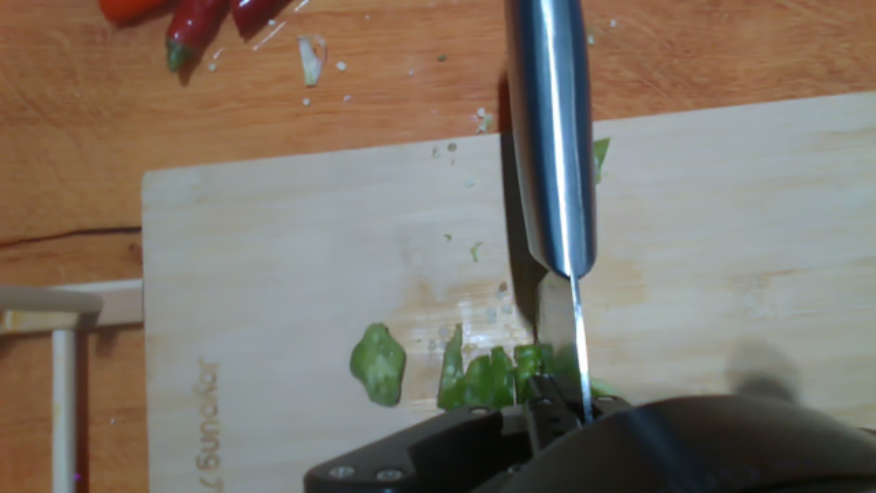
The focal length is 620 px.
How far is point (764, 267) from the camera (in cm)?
25.9
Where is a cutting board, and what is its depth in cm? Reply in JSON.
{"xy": [305, 247], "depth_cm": 26.7}
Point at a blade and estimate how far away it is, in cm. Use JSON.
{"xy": [561, 314], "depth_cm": 18.0}
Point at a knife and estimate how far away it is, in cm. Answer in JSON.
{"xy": [549, 77], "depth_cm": 16.9}
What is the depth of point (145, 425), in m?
0.275
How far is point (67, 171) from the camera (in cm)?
29.6
